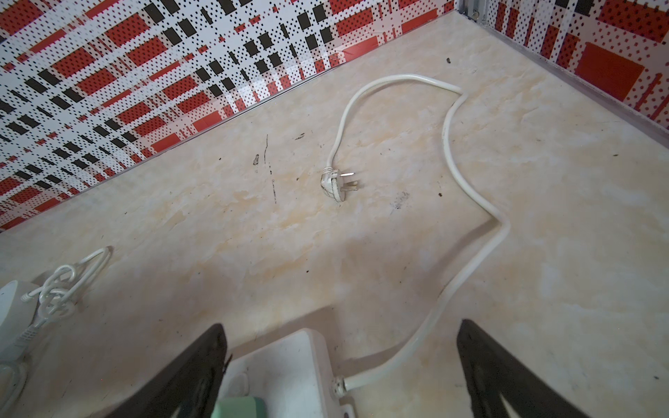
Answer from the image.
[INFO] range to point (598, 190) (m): 0.185
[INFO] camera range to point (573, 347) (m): 0.145
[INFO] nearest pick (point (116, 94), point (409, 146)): point (409, 146)
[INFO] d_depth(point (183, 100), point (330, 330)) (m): 0.293
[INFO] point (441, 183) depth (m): 0.236
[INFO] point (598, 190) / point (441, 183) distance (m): 0.114
